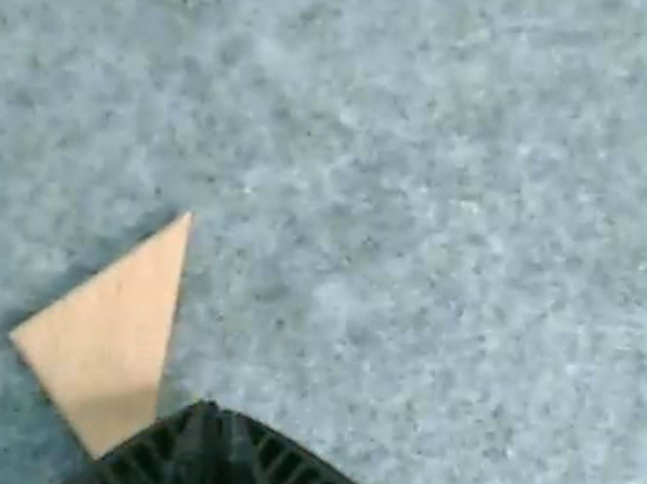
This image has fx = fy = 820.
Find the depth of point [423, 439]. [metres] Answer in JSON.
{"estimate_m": 0.14}

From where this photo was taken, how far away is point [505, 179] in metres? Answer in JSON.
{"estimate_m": 0.15}

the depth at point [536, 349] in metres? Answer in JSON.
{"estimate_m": 0.14}

